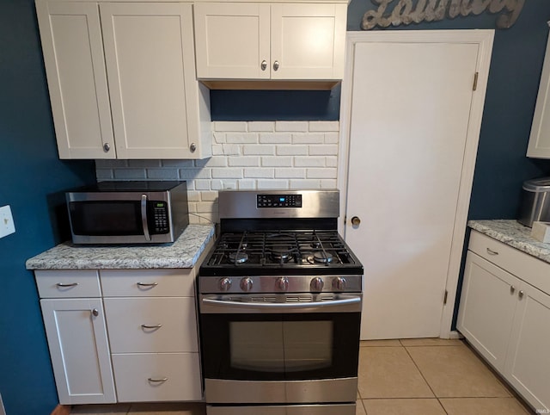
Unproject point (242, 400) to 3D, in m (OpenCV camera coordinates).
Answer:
(-0.16, 0.98, 1.47)

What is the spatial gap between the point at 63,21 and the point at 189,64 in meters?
0.64

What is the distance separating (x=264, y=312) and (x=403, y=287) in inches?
51.5

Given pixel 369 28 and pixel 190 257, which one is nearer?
pixel 190 257

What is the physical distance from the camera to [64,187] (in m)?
1.64

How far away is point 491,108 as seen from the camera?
190 cm

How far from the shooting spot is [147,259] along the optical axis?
1375 millimetres

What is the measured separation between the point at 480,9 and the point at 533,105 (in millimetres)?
702

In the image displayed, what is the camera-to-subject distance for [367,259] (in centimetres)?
212

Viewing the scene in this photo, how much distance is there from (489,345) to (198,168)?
2238mm

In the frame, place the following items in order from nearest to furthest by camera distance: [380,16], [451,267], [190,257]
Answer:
[190,257], [380,16], [451,267]

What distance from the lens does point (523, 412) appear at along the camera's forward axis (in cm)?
164

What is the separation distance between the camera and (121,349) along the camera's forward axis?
1480mm

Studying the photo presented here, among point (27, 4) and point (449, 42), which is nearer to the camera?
point (27, 4)

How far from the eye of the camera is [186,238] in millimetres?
1669

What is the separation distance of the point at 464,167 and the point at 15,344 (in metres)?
2.70

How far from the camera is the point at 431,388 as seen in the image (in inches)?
71.4

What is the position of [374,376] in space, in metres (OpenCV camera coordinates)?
(0.66, 1.12, 1.92)

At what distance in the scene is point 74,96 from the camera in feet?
4.96

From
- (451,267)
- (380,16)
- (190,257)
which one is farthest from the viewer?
(451,267)

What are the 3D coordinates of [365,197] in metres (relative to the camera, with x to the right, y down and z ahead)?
(0.63, -0.07, 2.02)

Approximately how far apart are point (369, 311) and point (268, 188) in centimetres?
122

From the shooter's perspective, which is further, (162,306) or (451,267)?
(451,267)
